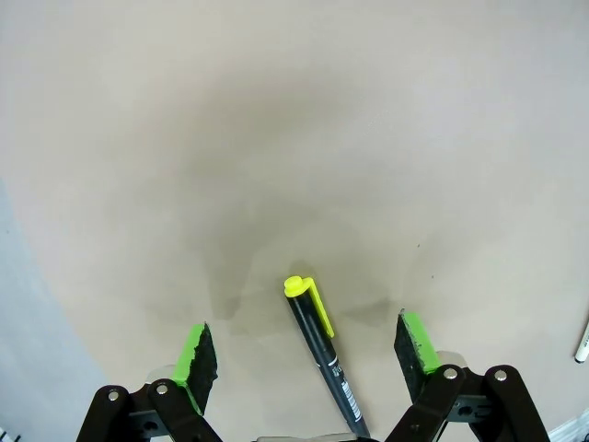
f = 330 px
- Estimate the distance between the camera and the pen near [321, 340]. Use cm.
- It's 15.1 centimetres away.
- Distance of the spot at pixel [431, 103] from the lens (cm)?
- 12.4 centimetres, roughly.
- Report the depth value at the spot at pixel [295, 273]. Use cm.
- 15.0 centimetres, roughly.
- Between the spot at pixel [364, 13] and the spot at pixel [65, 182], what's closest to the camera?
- Pretty sure it's the spot at pixel [364, 13].
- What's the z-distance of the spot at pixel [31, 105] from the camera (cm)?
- Roughly 13.0 centimetres from the viewpoint.
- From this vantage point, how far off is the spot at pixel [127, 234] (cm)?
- I'd estimate 14.9 centimetres.
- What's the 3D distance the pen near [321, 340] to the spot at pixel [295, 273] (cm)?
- Roughly 3.5 centimetres in a straight line.
